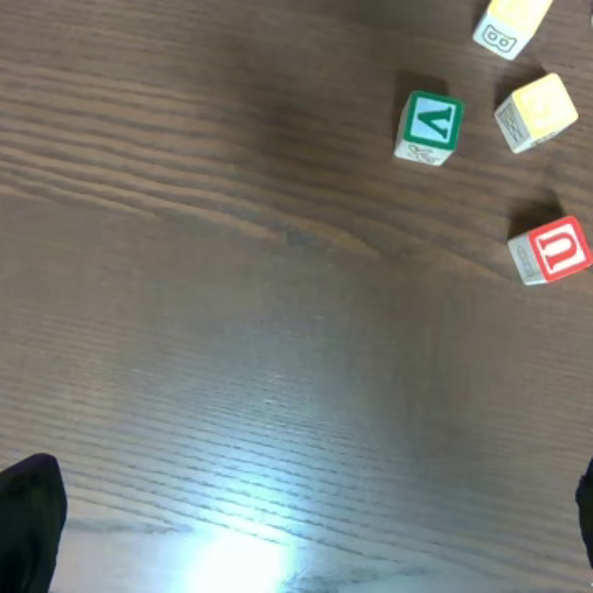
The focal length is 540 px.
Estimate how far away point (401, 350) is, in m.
0.324
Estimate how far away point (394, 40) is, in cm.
33.0
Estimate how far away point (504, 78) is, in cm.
33.1
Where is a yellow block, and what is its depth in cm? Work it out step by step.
Location: (541, 98)
Endpoints: (533, 83), (557, 130)
Span in pixels = √((557 − 533)² + (130 − 83)²) = 53 px
Real span ≈ 3.0 cm
Depth = focal length × real span / span in pixels = 540 × 3.0 / 53 = 30.6 cm
